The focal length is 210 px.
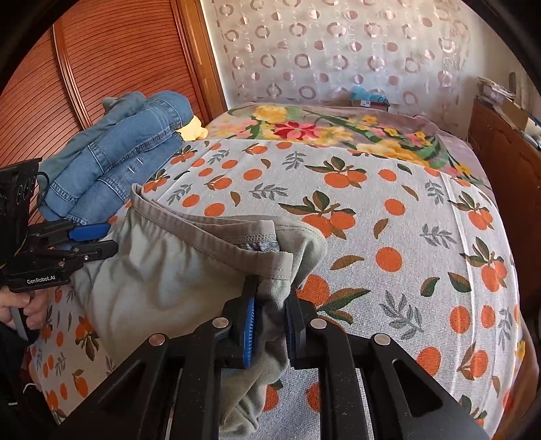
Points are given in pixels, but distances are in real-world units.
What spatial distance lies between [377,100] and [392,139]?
91.3 cm

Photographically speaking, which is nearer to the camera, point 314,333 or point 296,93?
point 314,333

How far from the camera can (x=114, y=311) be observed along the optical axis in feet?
0.433

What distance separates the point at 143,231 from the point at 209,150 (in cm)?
16.3

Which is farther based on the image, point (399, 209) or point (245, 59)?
point (245, 59)

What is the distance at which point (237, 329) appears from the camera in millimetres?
73

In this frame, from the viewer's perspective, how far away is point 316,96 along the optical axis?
1.562 m

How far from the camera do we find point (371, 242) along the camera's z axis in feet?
0.475

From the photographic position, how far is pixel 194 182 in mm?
238

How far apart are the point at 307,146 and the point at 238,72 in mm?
2024

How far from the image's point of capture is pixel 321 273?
5.42 inches

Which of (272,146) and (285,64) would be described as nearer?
(272,146)

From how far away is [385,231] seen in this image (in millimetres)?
149

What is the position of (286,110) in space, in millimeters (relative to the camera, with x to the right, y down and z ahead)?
(96, -648, 998)

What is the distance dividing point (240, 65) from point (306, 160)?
203.5 cm

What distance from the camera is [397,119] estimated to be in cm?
82.6

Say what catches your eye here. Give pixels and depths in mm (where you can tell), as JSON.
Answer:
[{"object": "floral blanket", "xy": [321, 129], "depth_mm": 836}, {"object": "slatted wooden door", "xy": [101, 68]}, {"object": "pants", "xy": [162, 271], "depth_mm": 151}]

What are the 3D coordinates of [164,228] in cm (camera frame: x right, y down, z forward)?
(-9.4, -0.1, 17.3)
